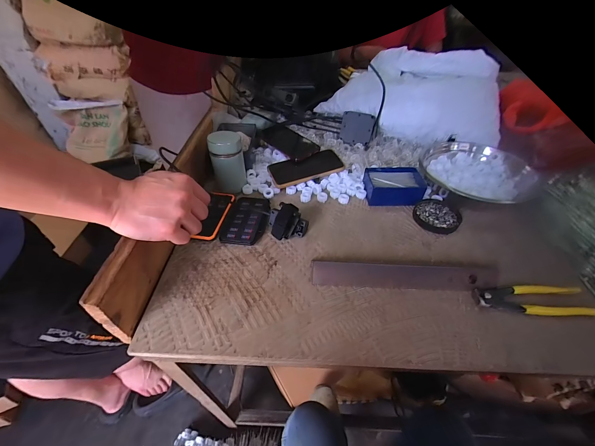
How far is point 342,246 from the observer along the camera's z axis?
483 millimetres

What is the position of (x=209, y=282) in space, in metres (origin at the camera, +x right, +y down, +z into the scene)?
(-0.139, 0.094, 0.421)

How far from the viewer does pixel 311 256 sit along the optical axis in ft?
1.526

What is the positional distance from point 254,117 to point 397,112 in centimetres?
37.0

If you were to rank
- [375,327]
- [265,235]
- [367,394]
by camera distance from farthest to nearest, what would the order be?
[367,394] → [265,235] → [375,327]

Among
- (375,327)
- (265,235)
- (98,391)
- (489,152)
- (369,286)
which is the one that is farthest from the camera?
(98,391)

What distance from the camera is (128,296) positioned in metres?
0.356

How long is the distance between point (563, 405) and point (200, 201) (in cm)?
120.5

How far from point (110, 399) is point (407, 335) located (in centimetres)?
103.8

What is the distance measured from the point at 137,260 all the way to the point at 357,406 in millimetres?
958

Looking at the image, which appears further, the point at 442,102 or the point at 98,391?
the point at 98,391

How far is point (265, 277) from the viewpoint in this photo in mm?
430

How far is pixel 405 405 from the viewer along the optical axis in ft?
3.158

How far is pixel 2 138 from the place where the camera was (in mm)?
243

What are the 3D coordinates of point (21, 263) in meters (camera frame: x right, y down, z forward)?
(-0.439, 0.064, 0.426)

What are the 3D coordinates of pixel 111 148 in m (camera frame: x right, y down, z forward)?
(-1.299, -0.521, 1.877)

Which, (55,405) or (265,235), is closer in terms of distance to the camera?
(265,235)

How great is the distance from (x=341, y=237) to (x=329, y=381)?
2.071 feet

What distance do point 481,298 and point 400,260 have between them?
12.4cm

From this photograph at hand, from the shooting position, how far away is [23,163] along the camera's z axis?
0.848 feet

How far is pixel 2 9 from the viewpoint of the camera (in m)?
1.636

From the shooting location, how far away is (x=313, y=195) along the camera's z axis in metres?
0.577

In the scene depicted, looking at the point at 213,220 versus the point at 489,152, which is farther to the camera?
the point at 489,152
